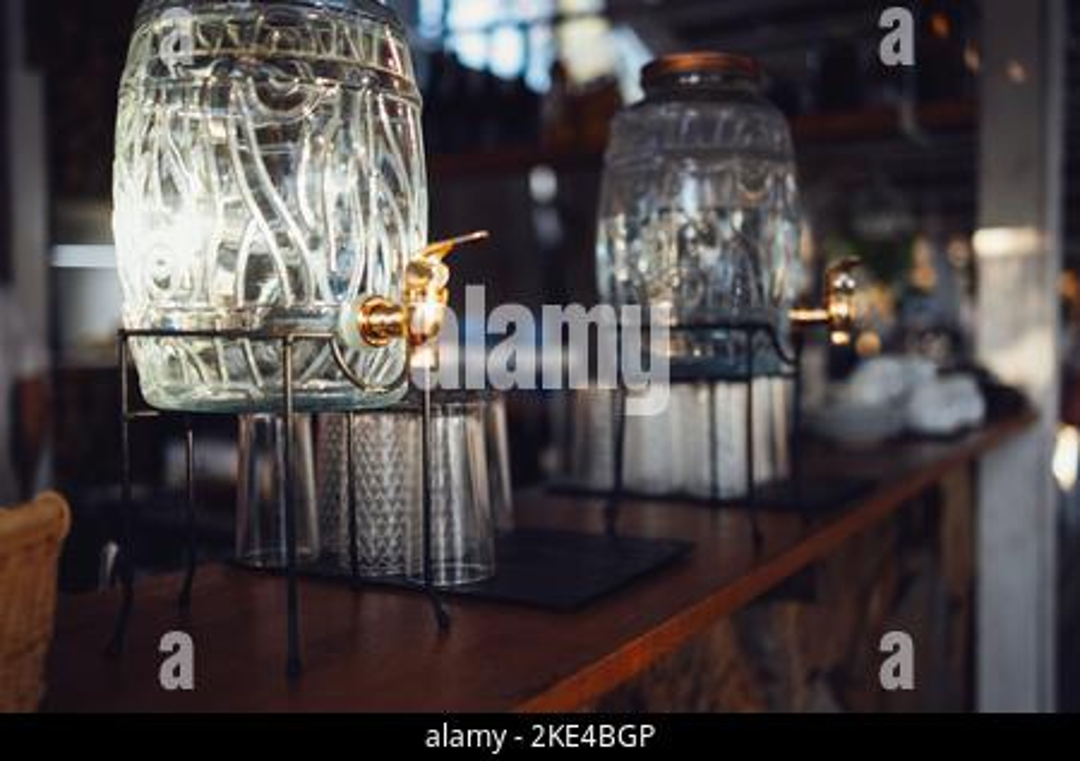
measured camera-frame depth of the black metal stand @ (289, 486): 112.1 centimeters
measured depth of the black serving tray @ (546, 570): 131.6 centimeters
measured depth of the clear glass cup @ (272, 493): 137.7 centimeters
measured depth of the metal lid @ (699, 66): 156.2 centimeters
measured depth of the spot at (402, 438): 127.8 centimeters
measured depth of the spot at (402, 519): 129.0 centimeters
